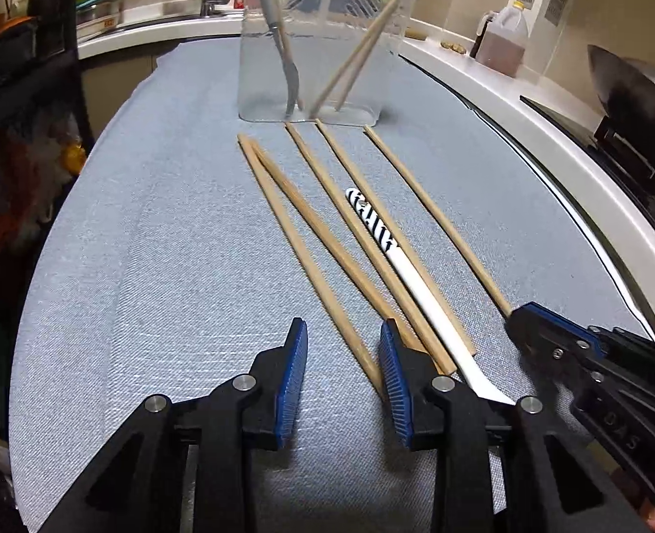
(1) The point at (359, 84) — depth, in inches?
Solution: 9.7
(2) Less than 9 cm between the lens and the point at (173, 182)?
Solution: no
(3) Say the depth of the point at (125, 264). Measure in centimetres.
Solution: 13.7
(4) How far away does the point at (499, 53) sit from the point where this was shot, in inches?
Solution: 22.7
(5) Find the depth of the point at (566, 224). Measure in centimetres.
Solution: 23.5
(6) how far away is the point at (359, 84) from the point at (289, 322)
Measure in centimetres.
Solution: 23.3
